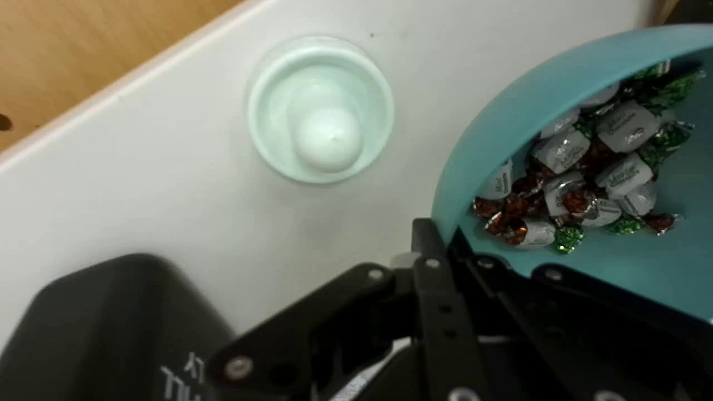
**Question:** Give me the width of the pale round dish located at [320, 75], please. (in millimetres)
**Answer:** Approximately 100 mm.

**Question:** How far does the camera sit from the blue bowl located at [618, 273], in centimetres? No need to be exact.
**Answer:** Approximately 24 cm.

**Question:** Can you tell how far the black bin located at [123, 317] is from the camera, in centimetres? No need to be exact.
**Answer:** Approximately 27 cm.

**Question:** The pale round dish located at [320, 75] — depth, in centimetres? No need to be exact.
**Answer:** Approximately 27 cm.

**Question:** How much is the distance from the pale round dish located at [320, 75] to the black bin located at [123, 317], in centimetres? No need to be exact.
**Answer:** Approximately 21 cm.

